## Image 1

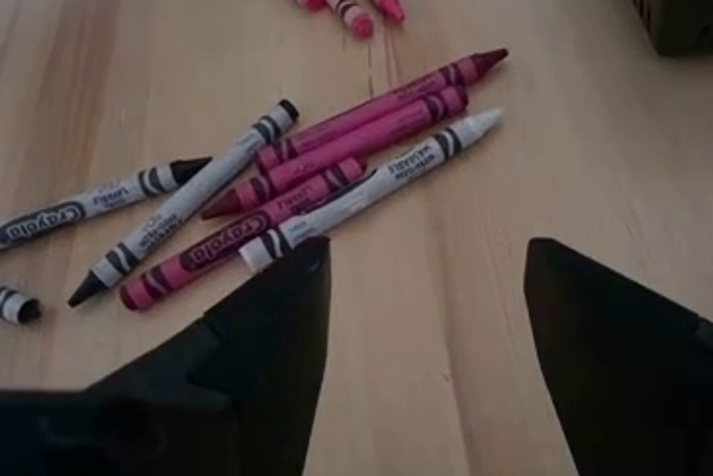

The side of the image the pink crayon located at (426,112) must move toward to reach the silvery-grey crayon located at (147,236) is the left.
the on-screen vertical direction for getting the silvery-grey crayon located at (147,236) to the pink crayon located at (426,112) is up
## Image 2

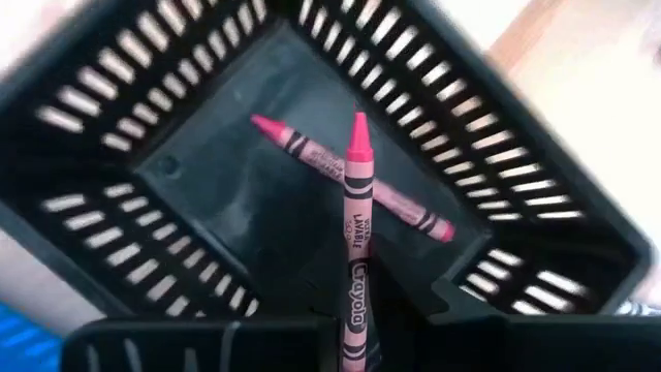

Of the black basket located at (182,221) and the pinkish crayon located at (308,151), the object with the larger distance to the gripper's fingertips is the black basket.
